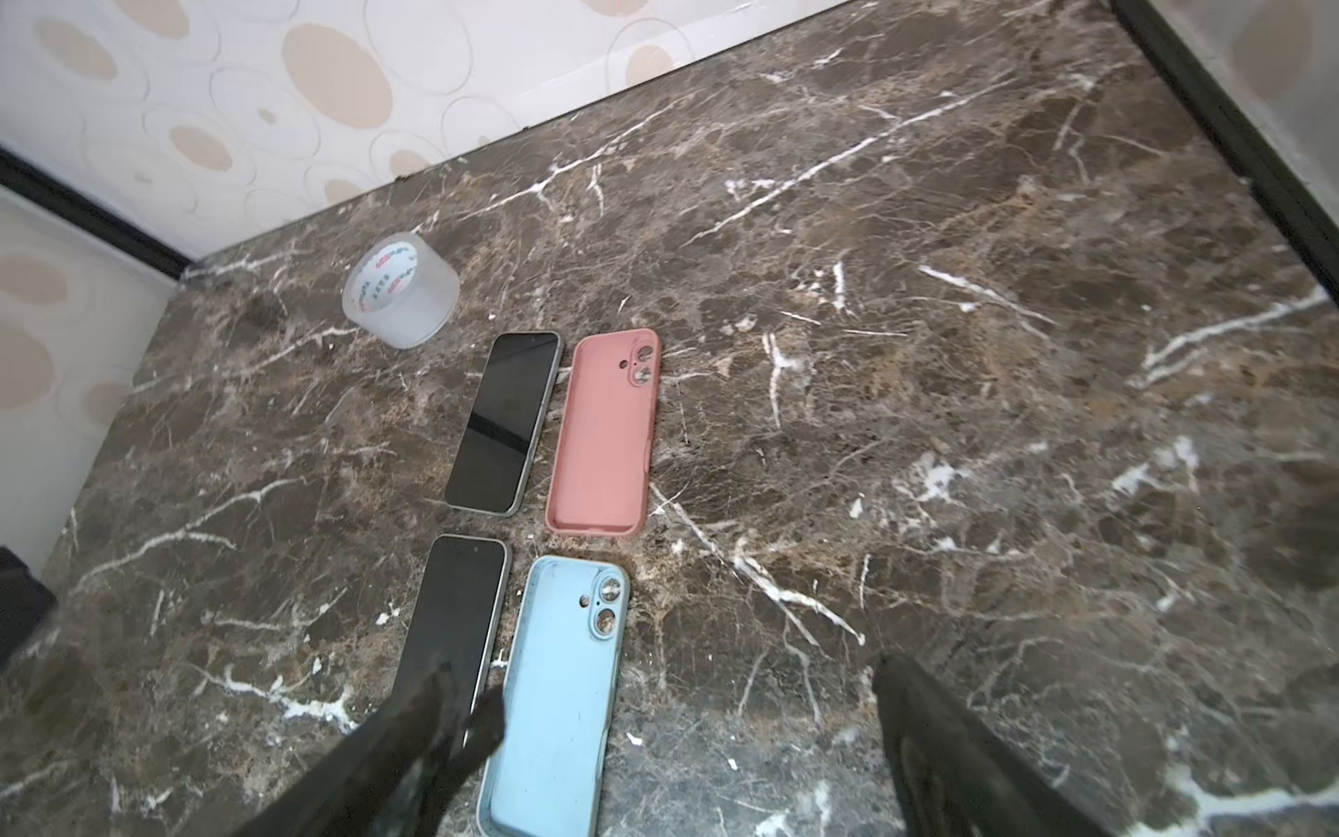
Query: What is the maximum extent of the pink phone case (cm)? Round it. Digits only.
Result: 15
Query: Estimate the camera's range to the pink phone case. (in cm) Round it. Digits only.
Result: 35
